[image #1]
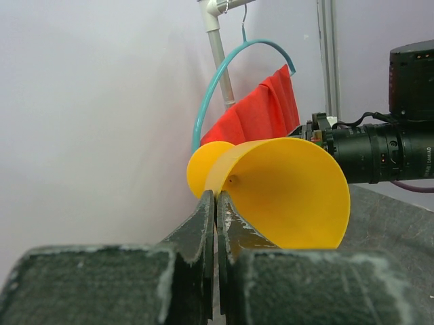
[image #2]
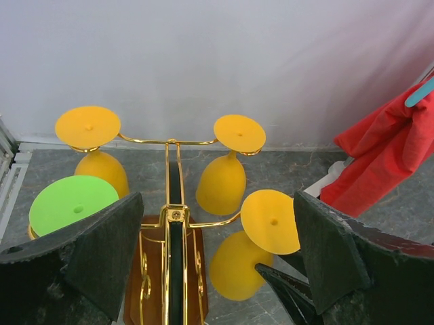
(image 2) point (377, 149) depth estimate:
0.448 m
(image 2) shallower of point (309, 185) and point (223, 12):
Point (223, 12)
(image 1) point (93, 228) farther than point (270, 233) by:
0.333 m
